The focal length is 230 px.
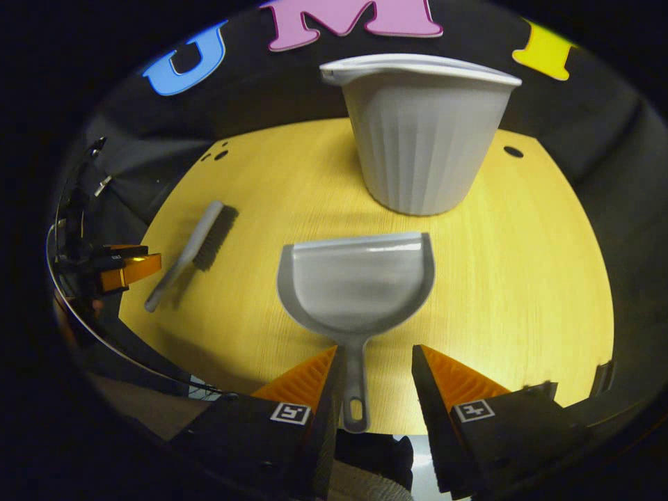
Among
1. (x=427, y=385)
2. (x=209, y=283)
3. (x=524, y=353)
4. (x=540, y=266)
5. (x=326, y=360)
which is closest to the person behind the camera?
(x=427, y=385)

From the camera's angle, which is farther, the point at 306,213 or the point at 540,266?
the point at 306,213

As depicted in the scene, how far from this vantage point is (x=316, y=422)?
0.06 m

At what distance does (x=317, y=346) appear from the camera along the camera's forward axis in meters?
0.25

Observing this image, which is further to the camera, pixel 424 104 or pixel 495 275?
pixel 495 275

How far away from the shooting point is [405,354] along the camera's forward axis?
223 millimetres

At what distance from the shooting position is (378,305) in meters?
0.25

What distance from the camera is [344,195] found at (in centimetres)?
37.0

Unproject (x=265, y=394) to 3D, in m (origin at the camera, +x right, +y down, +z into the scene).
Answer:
(-0.038, 0.079, 0.086)

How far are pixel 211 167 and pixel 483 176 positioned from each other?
736mm

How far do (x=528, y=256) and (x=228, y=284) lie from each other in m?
0.47

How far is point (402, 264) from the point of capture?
27.0 cm

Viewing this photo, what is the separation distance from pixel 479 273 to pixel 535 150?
1.512 feet

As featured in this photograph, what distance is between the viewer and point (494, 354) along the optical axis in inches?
7.35

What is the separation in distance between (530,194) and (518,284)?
21.4cm

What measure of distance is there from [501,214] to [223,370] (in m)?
0.52

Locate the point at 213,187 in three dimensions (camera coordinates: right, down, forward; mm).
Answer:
(-327, -186, 508)

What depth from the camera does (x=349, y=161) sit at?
1.367 ft

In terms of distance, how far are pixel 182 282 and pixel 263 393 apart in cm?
39.3

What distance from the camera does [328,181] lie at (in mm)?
399

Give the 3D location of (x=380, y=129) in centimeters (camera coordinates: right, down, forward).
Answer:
(4.4, -14.7, 20.1)

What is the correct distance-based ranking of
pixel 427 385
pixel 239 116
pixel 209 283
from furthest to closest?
1. pixel 239 116
2. pixel 209 283
3. pixel 427 385
